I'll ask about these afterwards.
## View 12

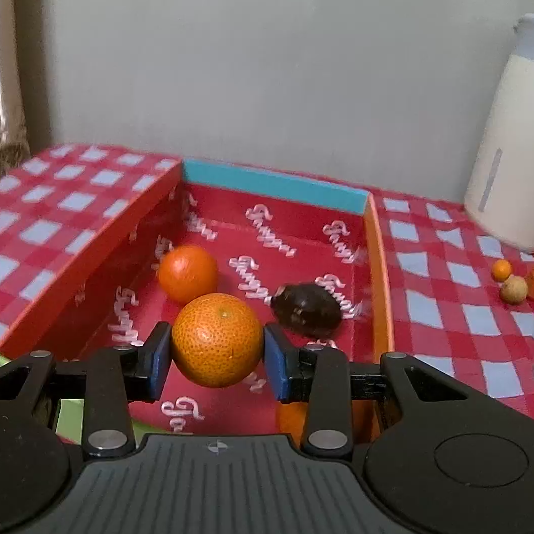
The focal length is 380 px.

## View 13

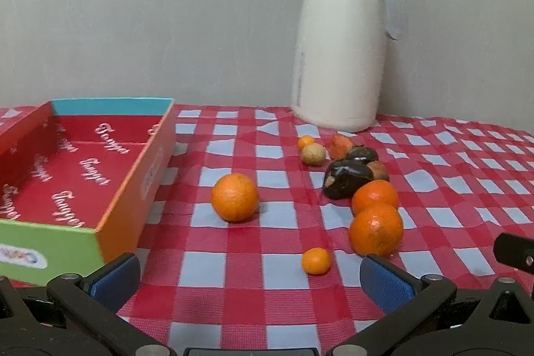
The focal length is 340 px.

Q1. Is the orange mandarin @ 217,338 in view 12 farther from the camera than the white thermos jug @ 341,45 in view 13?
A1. no

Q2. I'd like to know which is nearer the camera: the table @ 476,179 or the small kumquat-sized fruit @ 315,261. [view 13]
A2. the small kumquat-sized fruit

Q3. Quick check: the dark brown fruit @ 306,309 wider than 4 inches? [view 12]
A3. no

